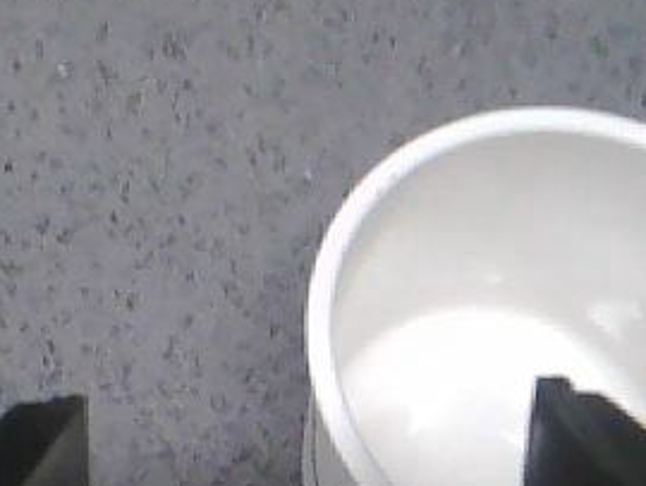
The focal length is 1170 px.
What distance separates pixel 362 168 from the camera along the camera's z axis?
0.314 metres

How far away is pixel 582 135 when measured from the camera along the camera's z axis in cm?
22.3

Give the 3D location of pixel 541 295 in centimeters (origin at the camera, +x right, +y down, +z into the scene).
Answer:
(5.1, 1.2, 27.4)

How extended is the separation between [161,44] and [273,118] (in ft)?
0.132

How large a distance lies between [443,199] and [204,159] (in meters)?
0.097

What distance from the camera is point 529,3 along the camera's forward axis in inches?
13.56

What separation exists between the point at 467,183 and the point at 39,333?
0.116 m

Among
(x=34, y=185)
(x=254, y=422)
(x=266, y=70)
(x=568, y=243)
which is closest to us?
(x=568, y=243)

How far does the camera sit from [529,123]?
0.730 ft

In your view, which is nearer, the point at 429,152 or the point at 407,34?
the point at 429,152

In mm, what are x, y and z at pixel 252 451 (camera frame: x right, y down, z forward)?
(-16, 48, 275)

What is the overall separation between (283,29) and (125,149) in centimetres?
6.0

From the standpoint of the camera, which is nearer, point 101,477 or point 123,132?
point 101,477

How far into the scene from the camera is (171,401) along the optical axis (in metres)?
0.279

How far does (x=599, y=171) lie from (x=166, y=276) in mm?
116

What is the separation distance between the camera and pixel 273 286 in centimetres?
29.6

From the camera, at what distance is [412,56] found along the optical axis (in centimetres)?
33.3

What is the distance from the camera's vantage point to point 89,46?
1.072ft

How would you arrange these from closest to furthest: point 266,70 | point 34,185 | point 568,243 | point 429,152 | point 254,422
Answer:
point 429,152, point 568,243, point 254,422, point 34,185, point 266,70

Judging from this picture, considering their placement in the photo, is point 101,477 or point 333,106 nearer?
point 101,477

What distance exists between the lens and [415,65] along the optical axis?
33.1cm

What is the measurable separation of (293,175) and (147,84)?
0.049 metres

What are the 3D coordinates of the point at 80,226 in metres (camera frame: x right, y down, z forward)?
(-0.062, -0.004, 0.300)
